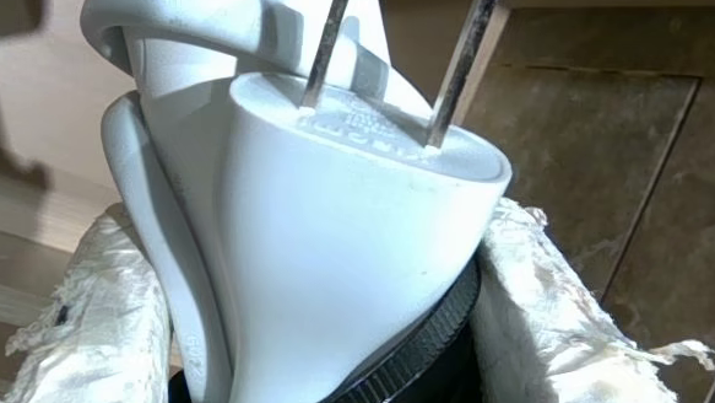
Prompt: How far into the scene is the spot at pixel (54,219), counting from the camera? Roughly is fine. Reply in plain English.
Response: The z-distance from the camera to the spot at pixel (54,219) is 481 millimeters.

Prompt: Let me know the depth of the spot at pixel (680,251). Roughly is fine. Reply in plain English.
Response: The distance between the lens and the spot at pixel (680,251) is 439 millimeters.

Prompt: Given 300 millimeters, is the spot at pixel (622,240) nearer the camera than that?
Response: no

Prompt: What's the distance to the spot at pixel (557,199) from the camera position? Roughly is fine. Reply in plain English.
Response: The depth of the spot at pixel (557,199) is 518 millimeters.

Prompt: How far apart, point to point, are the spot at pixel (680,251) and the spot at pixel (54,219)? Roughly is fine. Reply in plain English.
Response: A straight line from the spot at pixel (680,251) to the spot at pixel (54,219) would be 361 millimeters long.

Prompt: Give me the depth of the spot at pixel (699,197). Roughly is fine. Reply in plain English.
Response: The spot at pixel (699,197) appears at a camera distance of 442 millimeters.

